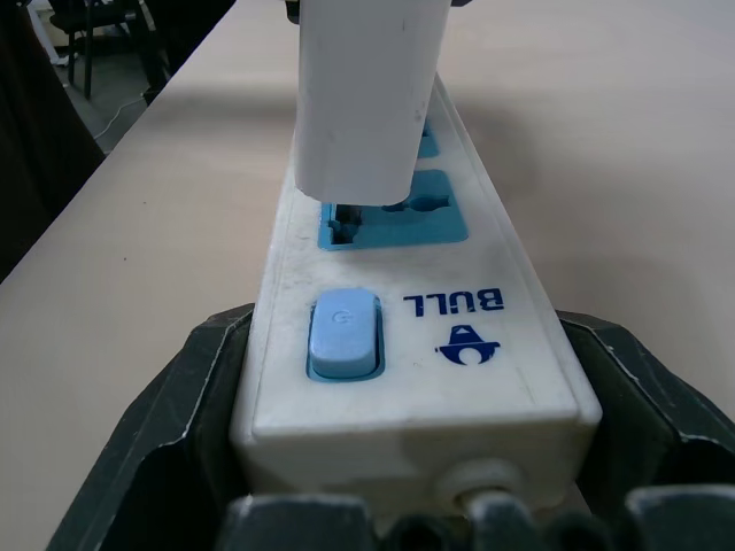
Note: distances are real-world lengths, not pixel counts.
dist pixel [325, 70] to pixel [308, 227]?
36 millimetres.

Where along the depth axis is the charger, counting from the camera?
70 millimetres.

